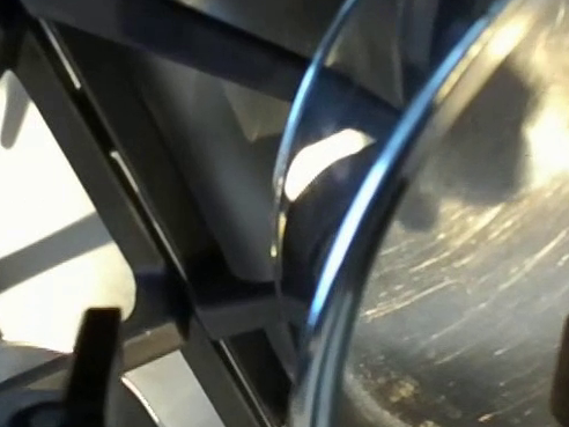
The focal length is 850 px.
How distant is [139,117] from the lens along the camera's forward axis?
0.233 metres

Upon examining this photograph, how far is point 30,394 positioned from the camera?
0.237 meters

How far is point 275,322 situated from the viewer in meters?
0.249

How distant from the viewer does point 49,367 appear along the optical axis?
0.784 feet

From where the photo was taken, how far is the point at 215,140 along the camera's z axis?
9.73 inches

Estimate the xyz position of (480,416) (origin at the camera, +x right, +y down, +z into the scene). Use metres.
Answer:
(0.056, 0.059, 0.251)

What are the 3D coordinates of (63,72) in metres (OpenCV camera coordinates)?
(-0.060, -0.038, 0.225)

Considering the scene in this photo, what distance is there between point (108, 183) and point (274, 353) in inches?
3.04

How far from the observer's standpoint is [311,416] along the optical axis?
5.56 inches

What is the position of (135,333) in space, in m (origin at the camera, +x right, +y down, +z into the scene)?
(-0.043, 0.035, 0.243)

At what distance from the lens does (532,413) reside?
0.830 feet

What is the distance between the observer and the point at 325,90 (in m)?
0.196

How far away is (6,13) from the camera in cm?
20.2
